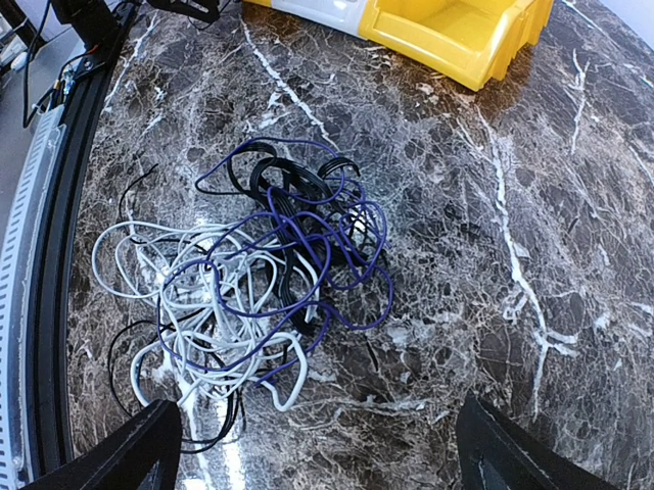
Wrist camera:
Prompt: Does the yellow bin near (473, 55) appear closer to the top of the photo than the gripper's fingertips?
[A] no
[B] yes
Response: B

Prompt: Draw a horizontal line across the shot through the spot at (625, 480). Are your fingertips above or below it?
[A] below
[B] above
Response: B

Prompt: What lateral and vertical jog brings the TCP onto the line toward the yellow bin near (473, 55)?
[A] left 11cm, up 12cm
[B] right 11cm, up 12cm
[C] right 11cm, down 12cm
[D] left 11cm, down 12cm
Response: B

